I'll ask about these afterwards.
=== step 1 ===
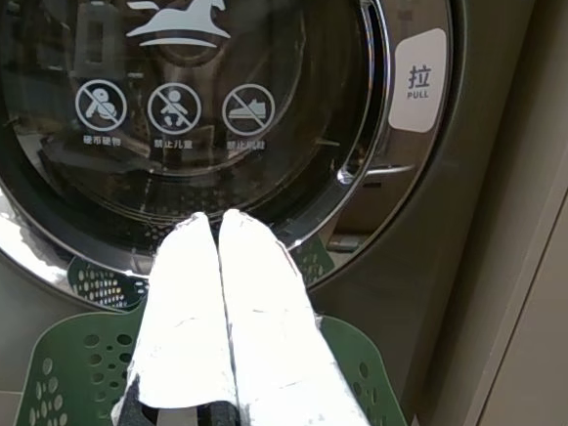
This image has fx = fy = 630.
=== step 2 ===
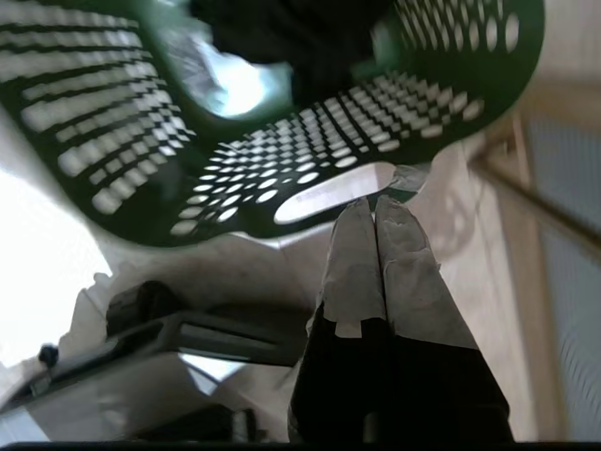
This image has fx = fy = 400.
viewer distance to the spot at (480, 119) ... 12.6 in
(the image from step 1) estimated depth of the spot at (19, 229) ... 25.8 in
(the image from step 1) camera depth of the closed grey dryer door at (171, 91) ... 24.3 in
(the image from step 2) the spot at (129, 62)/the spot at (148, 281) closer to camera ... The spot at (129, 62)
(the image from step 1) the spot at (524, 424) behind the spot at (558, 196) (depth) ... 6.5 in
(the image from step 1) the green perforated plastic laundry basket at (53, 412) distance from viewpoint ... 26.9 in
